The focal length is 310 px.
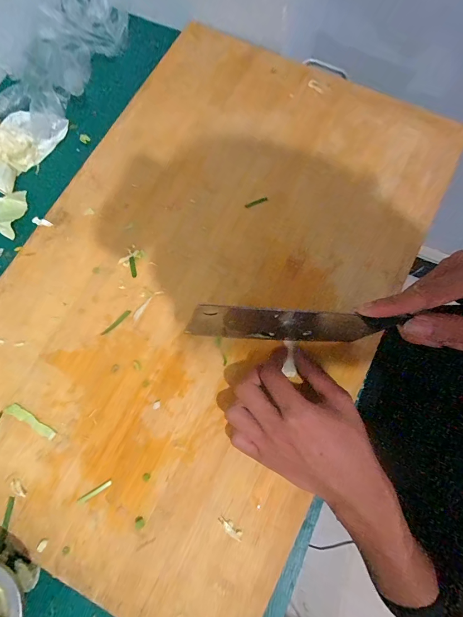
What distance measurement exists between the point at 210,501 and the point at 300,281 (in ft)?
0.816

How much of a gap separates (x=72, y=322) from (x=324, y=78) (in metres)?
0.450

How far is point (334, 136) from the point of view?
0.436 metres

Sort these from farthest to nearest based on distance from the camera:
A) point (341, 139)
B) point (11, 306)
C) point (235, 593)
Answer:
point (341, 139)
point (11, 306)
point (235, 593)

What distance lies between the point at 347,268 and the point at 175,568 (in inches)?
13.96

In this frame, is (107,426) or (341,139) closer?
(107,426)

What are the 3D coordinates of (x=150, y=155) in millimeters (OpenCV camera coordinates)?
(-104, -188, 415)

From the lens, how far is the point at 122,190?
0.395 metres

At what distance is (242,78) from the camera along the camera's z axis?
0.453 meters

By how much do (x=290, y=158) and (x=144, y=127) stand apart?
0.194m

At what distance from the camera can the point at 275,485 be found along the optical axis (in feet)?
0.962

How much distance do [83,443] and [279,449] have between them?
195mm

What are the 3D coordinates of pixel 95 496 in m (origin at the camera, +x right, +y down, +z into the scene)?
(-0.134, 0.187, 0.282)

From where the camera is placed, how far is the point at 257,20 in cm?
70.4

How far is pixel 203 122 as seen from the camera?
1.420 feet

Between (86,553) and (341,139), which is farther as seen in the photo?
(341,139)

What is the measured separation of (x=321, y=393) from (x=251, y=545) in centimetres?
15.6

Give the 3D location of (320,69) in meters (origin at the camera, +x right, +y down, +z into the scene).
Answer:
(0.116, -0.313, 0.467)

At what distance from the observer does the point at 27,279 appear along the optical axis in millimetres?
349

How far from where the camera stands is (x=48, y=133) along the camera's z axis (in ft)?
1.403

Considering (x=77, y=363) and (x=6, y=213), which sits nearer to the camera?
(x=77, y=363)

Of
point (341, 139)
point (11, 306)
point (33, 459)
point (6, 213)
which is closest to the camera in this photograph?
point (33, 459)

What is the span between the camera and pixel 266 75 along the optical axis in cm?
45.9
